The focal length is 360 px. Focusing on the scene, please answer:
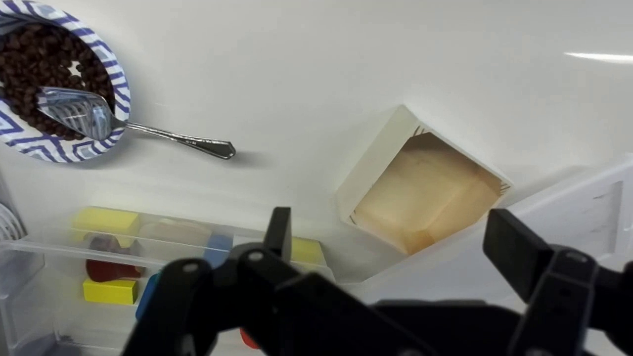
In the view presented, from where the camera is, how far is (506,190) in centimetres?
37.5

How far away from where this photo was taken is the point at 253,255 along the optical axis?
4.50 inches

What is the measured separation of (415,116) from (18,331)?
0.442 metres

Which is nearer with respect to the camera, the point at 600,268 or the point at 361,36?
the point at 600,268

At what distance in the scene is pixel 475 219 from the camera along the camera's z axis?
41.2 cm

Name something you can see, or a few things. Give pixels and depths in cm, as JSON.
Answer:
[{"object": "counter", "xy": [286, 65], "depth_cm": 36.7}, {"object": "dark beans", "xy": [42, 62], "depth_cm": 34.5}, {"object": "bowl", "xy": [119, 91], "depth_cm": 33.7}, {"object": "box", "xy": [379, 160], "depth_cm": 38.3}]

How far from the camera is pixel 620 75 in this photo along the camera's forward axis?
382 mm

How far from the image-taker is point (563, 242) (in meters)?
0.422

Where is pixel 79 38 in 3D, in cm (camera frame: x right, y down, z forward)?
(-22.4, -13.2, 33.9)

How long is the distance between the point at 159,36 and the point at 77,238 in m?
0.213

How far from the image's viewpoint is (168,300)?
0.094 meters

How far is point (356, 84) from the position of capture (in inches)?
14.93

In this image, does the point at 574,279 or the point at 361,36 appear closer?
the point at 574,279

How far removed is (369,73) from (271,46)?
0.103m

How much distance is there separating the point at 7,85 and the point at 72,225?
0.151 metres

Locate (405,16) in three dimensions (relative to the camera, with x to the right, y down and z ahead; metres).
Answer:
(0.084, -0.158, 0.351)

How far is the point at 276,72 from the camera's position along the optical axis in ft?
1.215

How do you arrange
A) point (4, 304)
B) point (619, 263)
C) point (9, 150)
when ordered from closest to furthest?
1. point (4, 304)
2. point (9, 150)
3. point (619, 263)
